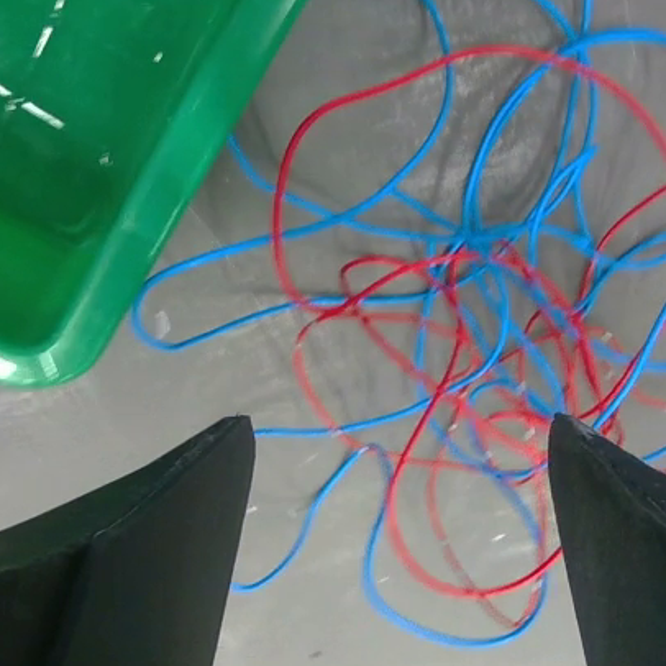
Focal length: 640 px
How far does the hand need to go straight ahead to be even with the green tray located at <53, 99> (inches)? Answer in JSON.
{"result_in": 3.3}
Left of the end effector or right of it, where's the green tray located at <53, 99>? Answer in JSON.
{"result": "left"}
